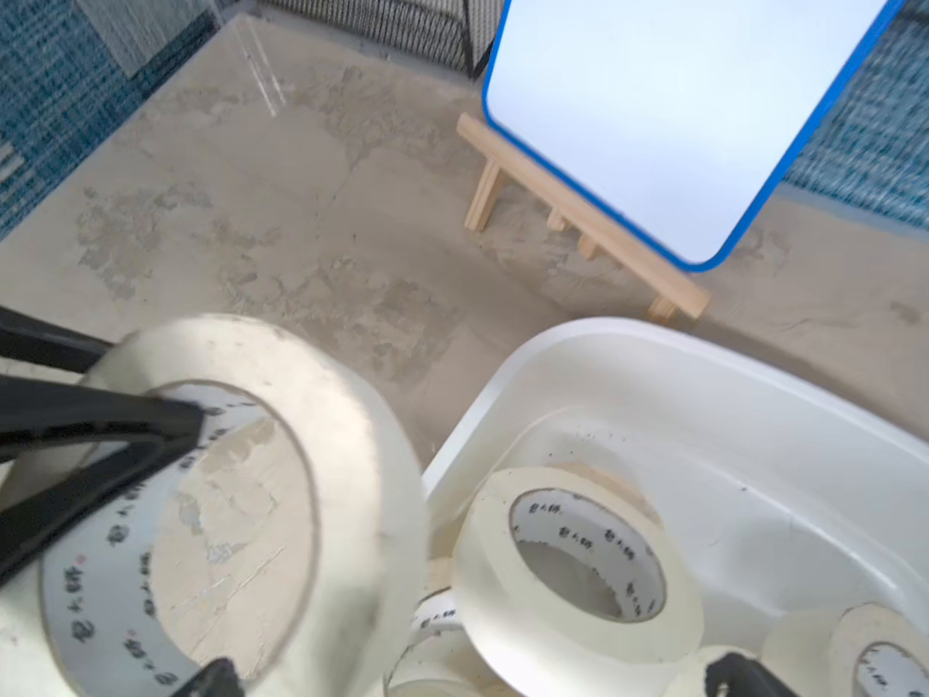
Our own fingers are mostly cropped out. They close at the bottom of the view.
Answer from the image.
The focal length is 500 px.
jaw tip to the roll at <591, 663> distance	11 cm
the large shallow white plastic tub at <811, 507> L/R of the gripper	right
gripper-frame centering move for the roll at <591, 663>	right 4 cm and down 8 cm
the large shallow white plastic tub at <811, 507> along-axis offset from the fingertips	21 cm
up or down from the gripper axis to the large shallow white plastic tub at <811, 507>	down
